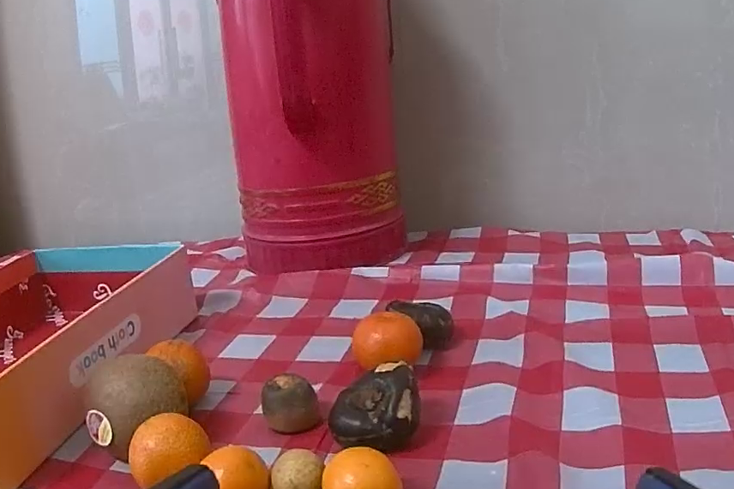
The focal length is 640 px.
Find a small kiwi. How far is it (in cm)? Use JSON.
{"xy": [291, 402], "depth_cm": 31.3}
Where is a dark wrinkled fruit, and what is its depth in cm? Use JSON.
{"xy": [376, 407], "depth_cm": 29.6}
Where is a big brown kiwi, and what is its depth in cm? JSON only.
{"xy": [136, 405], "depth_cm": 28.5}
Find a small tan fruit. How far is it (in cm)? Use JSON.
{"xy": [297, 480], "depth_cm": 25.2}
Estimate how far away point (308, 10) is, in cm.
43.6
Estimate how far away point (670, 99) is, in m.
0.560
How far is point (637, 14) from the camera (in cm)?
53.4
